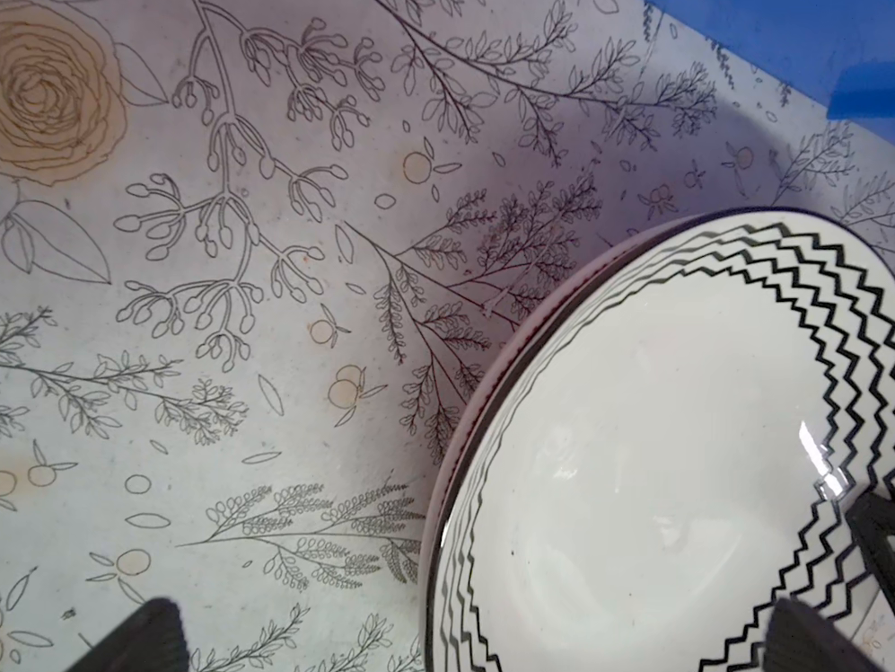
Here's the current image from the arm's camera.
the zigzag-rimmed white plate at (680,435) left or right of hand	Right.
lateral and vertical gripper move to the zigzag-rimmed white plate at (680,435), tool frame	8.0 cm right / 6.5 cm down.
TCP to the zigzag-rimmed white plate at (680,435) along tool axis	12.2 cm.
